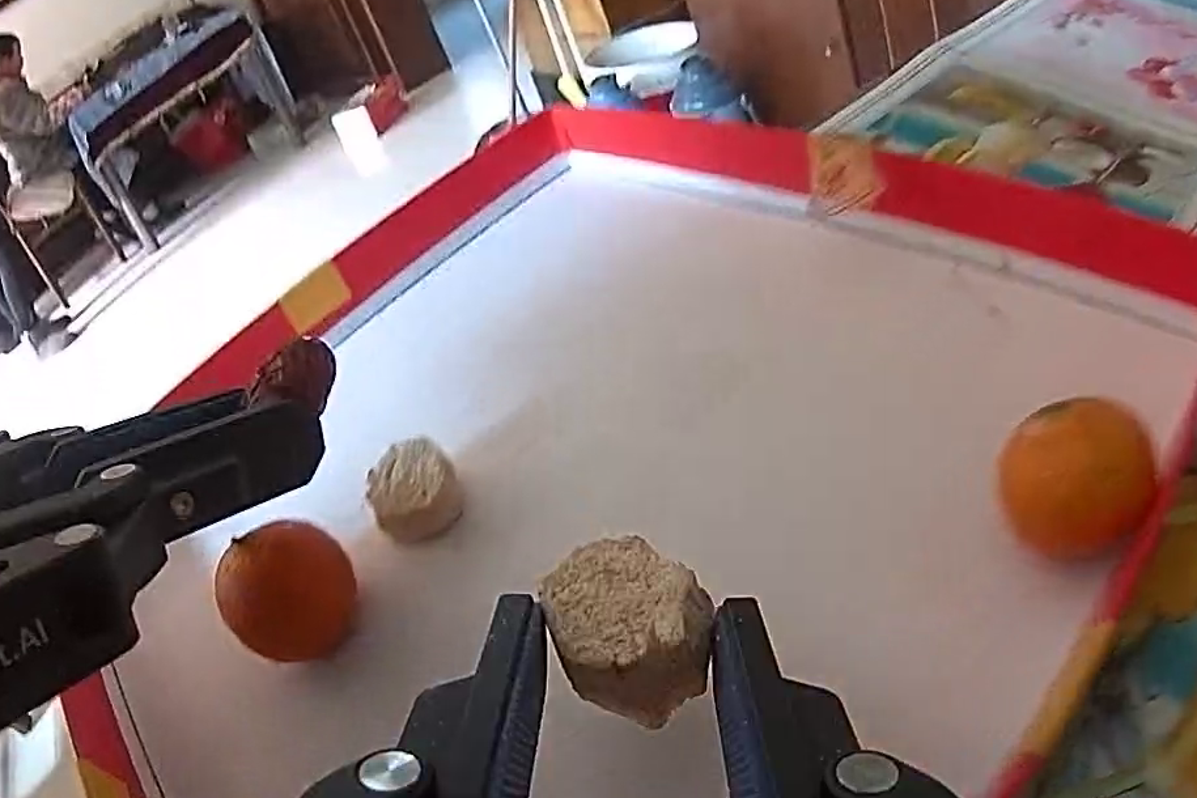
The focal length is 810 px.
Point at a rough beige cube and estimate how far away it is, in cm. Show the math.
Pixel: (628, 629)
Edges: (580, 547), (682, 706)
Size in the image = sqrt((682 - 580)^2 + (706 - 547)^2) = 189 px
True size ≈ 2.8 cm
Depth = focal length * true size / size in the image = 810 * 2.8 / 189 = 12.0 cm
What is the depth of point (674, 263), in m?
0.242
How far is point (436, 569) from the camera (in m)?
0.180
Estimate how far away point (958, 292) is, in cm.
19.7
